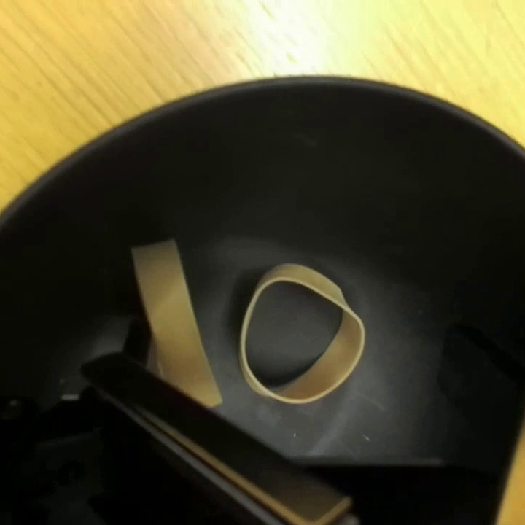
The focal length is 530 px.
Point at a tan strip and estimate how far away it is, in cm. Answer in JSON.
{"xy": [338, 359], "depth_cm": 18.8}
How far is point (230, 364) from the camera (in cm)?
18.2
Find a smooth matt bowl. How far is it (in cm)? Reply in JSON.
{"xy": [338, 176], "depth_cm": 14.9}
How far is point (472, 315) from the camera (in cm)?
16.7
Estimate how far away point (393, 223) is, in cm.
16.0
